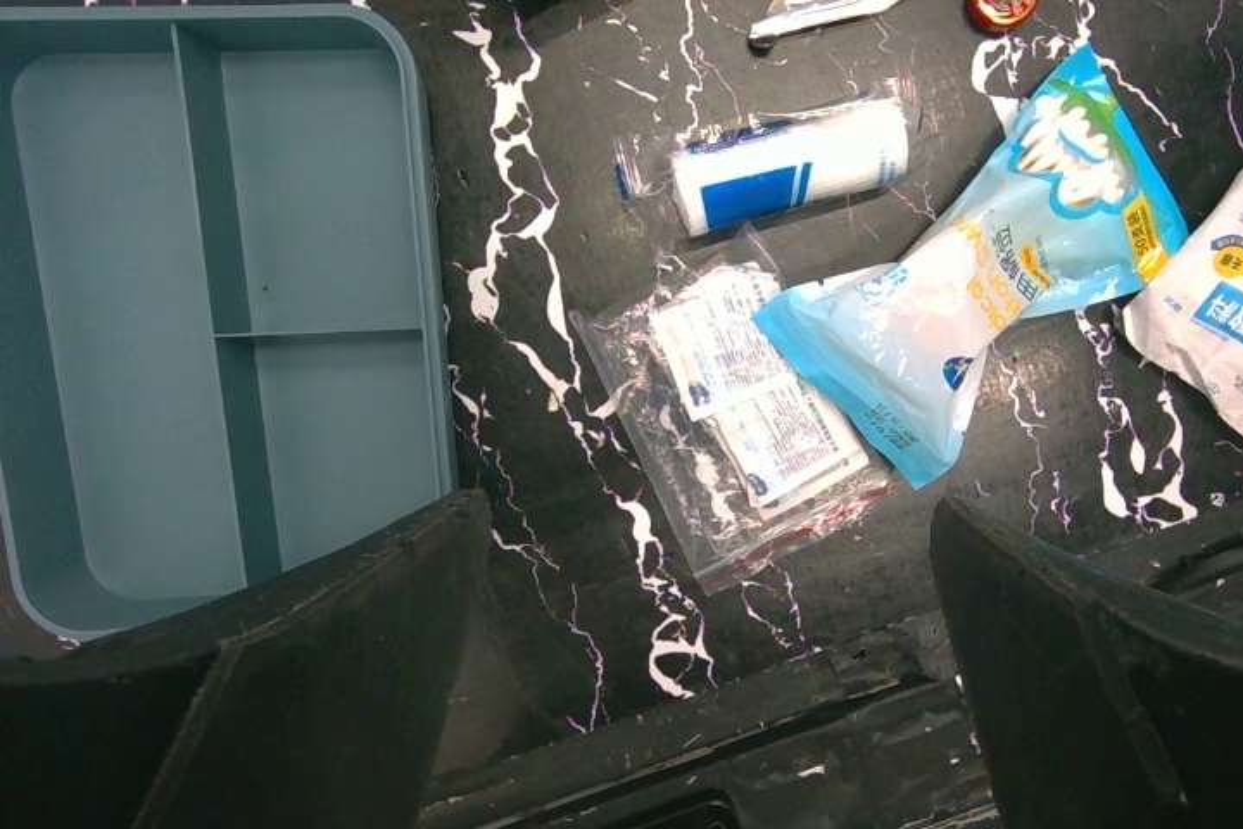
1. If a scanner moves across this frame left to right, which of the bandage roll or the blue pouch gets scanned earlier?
the bandage roll
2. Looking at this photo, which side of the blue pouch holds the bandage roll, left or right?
left
